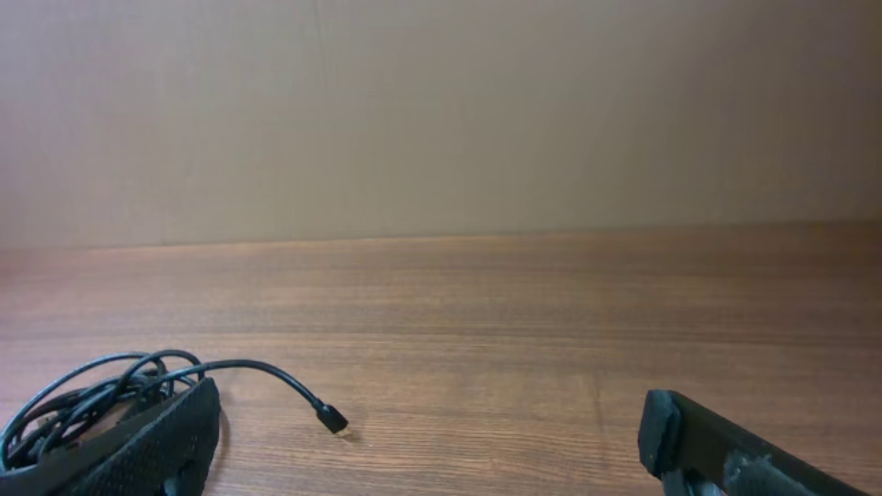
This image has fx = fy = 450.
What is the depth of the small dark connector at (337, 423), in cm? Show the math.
Physical size ≈ 2.8 cm
Endpoints: (319, 406), (347, 433)
Apparent size = √((347 - 319)² + (433 - 406)²) = 39 px
Distance = focal length × physical size / apparent size = 450 × 2.8 / 39 = 32.3 cm
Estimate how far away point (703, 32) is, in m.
0.502
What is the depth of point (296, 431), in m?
0.337
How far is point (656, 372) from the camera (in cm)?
35.8
